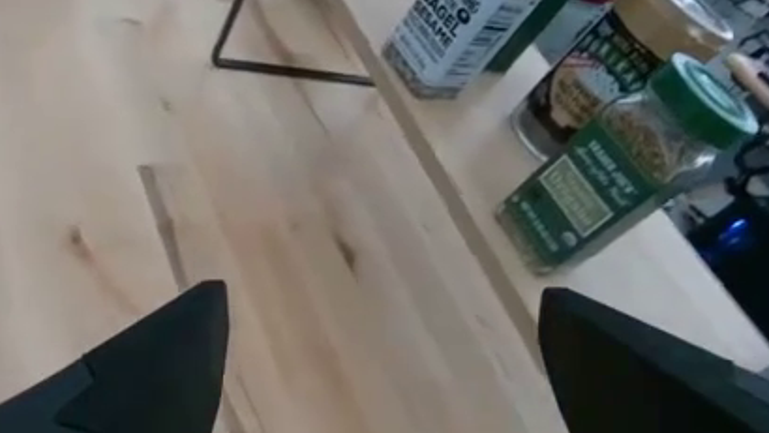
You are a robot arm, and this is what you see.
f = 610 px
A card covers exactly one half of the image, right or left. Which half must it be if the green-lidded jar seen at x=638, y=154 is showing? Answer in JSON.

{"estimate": "left"}

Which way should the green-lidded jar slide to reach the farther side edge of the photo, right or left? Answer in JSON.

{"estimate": "left"}

